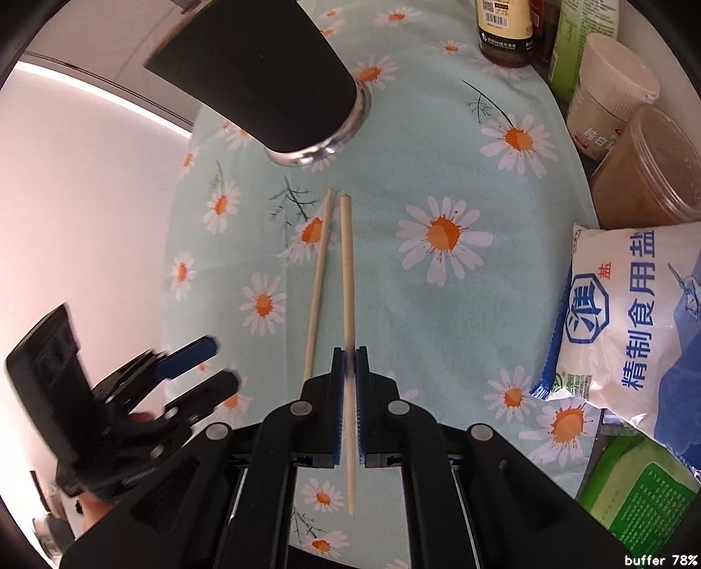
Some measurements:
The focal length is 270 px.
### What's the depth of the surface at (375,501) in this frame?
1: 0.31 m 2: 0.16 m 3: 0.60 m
2

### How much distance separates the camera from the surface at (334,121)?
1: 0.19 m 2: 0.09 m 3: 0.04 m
1

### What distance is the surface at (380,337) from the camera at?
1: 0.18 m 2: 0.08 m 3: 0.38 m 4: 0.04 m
1

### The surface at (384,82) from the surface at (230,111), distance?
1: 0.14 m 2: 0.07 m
1

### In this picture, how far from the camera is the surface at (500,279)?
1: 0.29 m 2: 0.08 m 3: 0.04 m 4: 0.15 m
4

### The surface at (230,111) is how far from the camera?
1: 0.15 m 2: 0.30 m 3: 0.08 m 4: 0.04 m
1

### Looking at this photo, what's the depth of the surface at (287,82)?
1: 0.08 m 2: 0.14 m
2

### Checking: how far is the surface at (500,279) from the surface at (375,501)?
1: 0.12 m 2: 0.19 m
2

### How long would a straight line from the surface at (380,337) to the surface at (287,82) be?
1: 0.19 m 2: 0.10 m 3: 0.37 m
1

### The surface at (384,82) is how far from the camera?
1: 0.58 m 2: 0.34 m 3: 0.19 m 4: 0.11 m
3

